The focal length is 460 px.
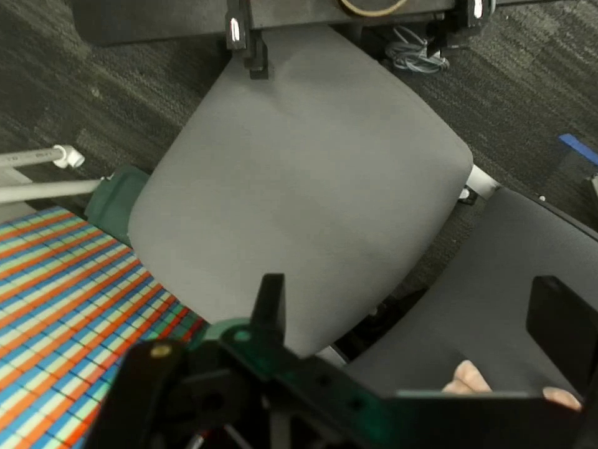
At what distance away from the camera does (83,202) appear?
1488 mm

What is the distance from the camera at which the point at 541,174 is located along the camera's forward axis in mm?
1302

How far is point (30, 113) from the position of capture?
4.797 ft

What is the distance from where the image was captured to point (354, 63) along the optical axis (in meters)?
0.722

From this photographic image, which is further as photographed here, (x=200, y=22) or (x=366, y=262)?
(x=366, y=262)

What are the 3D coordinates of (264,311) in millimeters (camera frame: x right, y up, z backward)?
(-10, -25, -131)

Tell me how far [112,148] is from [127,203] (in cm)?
18.1

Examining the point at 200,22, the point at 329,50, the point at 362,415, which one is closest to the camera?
the point at 362,415

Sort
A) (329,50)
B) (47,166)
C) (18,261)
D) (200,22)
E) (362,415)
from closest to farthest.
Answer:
(362,415)
(200,22)
(329,50)
(18,261)
(47,166)

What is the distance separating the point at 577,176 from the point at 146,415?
147.7 centimetres

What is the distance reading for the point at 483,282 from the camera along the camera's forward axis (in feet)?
1.918

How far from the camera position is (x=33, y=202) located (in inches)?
56.76

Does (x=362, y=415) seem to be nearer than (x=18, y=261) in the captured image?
Yes

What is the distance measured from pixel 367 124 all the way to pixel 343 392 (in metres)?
0.677

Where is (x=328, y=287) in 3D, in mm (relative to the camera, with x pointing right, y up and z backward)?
(52, -110, -791)

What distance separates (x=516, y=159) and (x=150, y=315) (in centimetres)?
108.7

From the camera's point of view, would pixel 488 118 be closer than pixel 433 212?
No

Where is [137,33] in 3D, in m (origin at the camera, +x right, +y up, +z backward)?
(-0.191, 0.228, -0.558)

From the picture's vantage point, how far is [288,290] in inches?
31.34

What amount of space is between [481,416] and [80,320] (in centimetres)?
105.2

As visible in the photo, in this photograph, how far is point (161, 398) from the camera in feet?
0.310

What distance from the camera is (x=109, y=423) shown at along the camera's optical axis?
8.7cm

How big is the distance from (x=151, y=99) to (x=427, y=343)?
1138 millimetres
